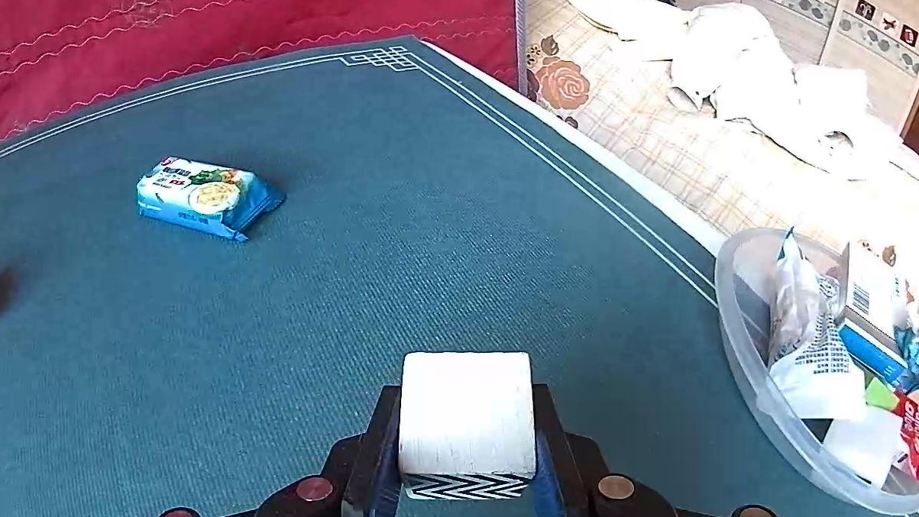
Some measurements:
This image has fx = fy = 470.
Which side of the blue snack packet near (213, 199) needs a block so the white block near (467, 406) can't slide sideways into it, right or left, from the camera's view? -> right
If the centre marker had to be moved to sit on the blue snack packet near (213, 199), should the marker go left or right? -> left
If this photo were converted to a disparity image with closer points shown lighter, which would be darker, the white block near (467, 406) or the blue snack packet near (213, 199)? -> the blue snack packet
